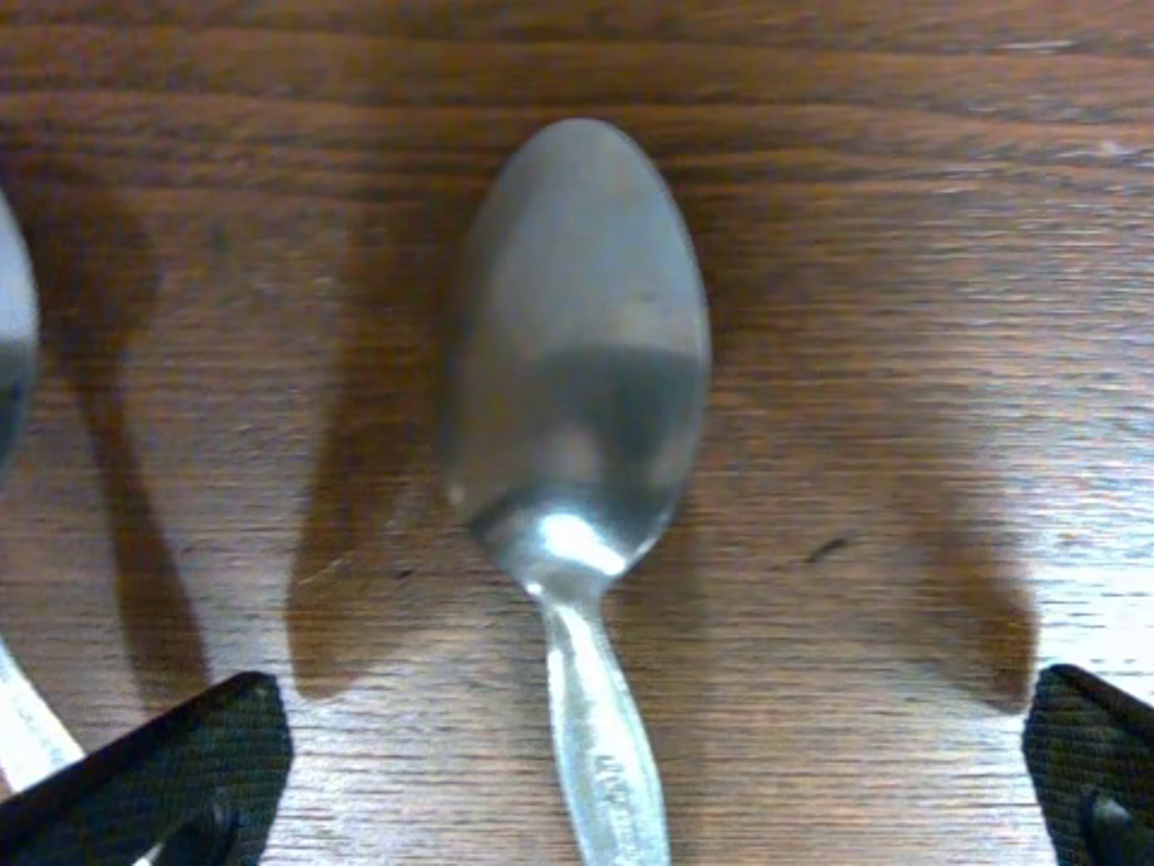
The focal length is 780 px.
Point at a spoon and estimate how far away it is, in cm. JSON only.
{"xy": [578, 357], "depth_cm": 7.4}
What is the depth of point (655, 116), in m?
0.077
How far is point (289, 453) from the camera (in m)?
0.090
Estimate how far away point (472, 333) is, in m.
0.077
